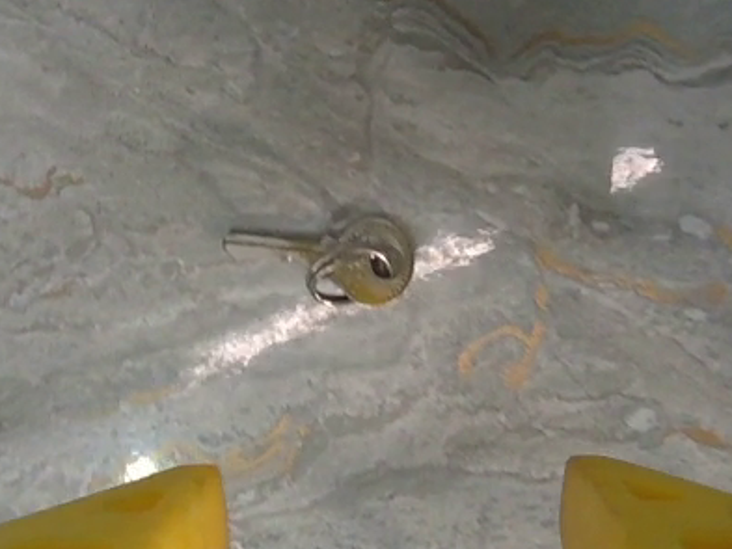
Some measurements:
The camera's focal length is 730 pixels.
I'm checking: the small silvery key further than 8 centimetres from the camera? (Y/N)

Y

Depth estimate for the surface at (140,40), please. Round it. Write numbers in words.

Twelve centimetres

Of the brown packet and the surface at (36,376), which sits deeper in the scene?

Not visible

